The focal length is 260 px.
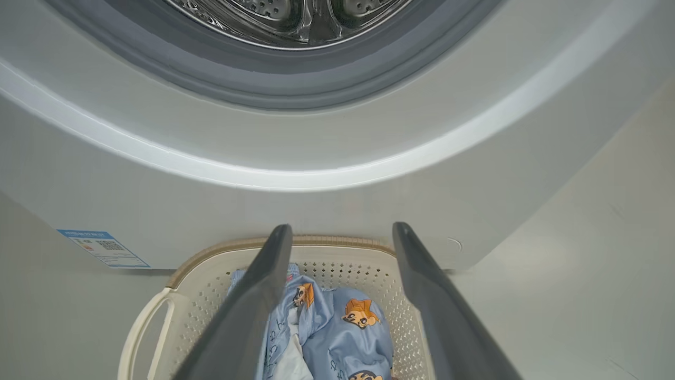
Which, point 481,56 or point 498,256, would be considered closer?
point 481,56

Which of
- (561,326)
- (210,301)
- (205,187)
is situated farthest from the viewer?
(561,326)

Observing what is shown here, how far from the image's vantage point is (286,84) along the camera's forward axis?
183mm

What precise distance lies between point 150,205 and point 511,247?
23.97 inches

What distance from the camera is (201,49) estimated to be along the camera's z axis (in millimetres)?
169

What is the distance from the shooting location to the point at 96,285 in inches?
14.30

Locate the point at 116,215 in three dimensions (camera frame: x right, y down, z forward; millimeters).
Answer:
(-258, 16, 287)

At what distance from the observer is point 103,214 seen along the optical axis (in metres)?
0.285

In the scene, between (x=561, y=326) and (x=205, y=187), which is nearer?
(x=205, y=187)

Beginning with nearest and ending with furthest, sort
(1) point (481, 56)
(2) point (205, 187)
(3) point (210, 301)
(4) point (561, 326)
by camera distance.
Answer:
(1) point (481, 56) < (2) point (205, 187) < (3) point (210, 301) < (4) point (561, 326)

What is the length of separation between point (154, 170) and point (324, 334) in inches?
9.28

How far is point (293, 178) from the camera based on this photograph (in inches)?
9.52

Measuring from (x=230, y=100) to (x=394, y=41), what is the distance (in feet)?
0.420

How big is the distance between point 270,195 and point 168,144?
96 mm

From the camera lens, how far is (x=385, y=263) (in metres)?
0.315

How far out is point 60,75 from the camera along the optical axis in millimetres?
170

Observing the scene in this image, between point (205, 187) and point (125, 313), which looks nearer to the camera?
point (205, 187)

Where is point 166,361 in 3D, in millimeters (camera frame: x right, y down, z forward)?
(-167, 155, 238)

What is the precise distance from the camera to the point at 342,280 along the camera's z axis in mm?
345

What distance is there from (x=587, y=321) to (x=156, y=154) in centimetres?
69.7

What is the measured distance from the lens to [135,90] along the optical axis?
18.5 cm

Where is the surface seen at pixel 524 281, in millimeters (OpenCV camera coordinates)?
(348, 151, 472)

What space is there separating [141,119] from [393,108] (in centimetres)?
20.1
